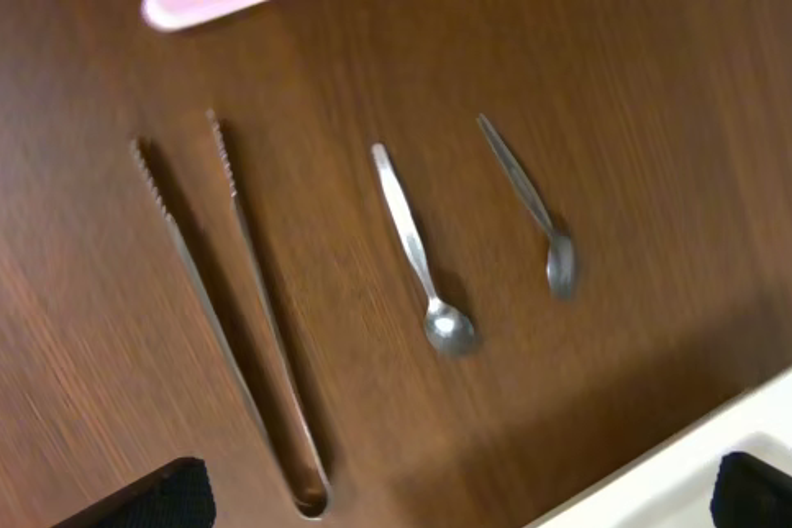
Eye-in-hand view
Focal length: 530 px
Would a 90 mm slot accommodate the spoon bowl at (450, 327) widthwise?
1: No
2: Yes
2
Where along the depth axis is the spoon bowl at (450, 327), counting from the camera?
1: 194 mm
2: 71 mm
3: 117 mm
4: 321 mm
4
